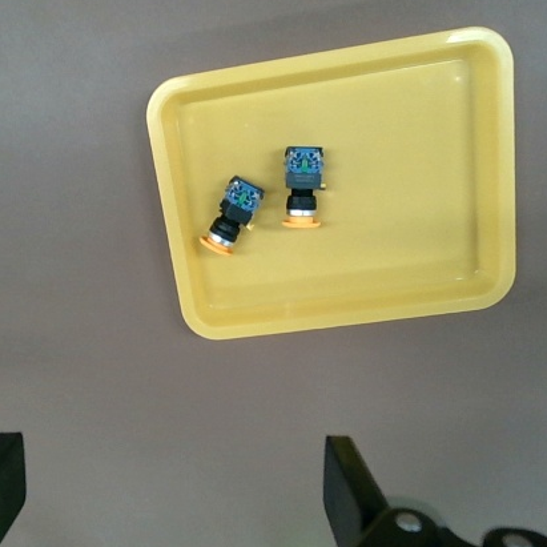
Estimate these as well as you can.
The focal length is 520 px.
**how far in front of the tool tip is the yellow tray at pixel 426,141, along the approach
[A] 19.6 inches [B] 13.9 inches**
[B]

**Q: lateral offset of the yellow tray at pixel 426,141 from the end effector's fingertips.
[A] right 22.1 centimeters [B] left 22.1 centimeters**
[A]

